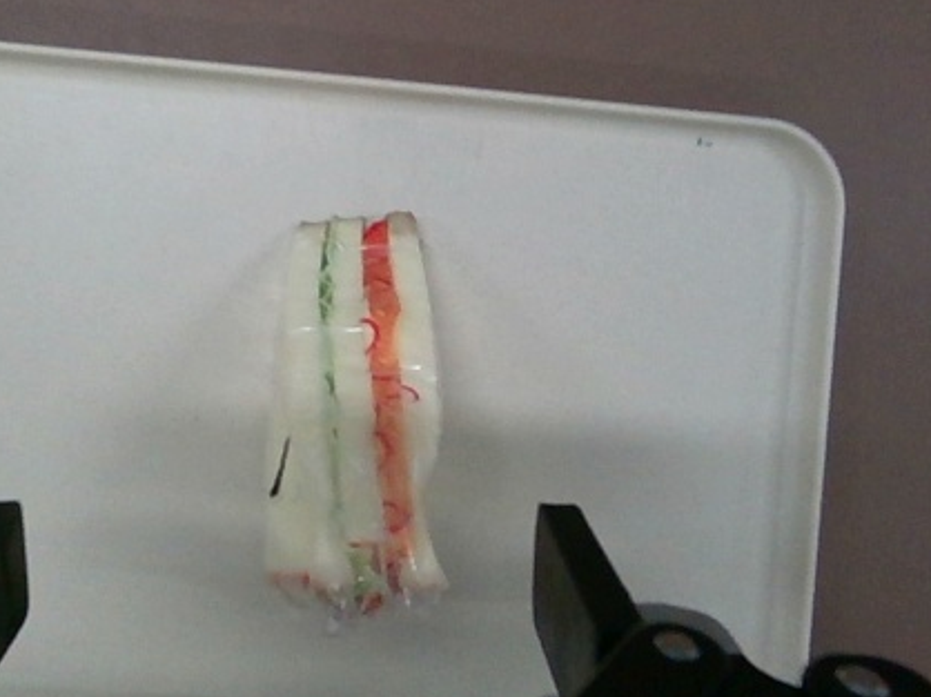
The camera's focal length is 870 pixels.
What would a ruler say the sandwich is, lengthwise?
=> approx. 13.3 cm
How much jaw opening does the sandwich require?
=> approx. 5.5 cm
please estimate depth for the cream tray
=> approx. 33.8 cm
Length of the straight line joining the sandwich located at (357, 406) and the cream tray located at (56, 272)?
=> approx. 14.2 cm
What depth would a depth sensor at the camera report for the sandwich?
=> approx. 26.7 cm
